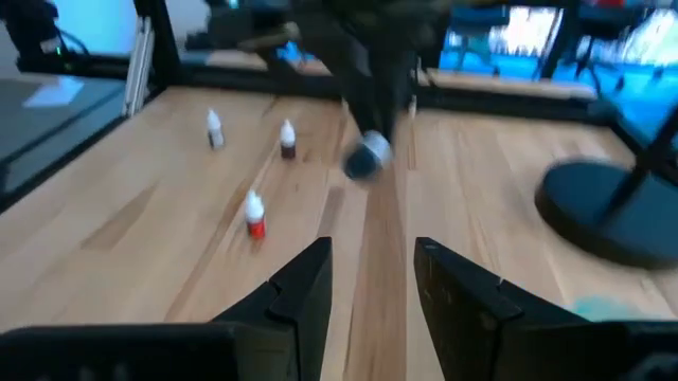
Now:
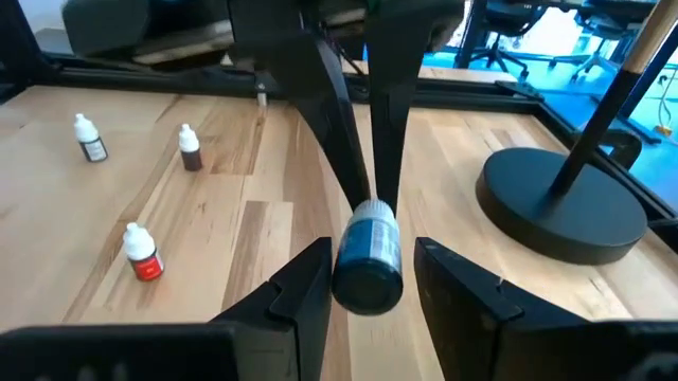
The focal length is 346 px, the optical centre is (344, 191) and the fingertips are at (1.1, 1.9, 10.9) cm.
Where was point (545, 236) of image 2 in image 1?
[599, 241]
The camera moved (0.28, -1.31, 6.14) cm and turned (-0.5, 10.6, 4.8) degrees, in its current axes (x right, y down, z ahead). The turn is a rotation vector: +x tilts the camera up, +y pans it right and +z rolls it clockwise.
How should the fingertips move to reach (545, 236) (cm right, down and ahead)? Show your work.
Match in image 1: (599, 241)
Lens distortion: small
Without the rotation = (599, 241) rotated by (0.5, -10.6, -4.8) degrees = (514, 216)
Parallax in x = 514 - 545 = -31 px
Pixels from centre = 514 - 344 = 170 px
Depth = (focal length * move right - pixels from centre * move ahead) / parallax = (346 * 0.28 - 170 * 6.14) / (-31) = (96.88 - 1043.8) / (-31) = -946.92 / (-31) = 30.5 cm
Right of the camera = (x - centre x) * depth / focal length = (545 - 344) * 30.5 / 346 = 17.7 cm
Down from the camera = (y - centre y) * depth / focal length = (236 - 191) * 30.5 / 346 = 4.0 cm
From the fingertips = (right, down, depth) - fingertips = (17.7, 4.0, 30.5) - (1.1, 1.9, 10.9) = (16.6, 2.1, 19.6) cm
Between the fingers? no
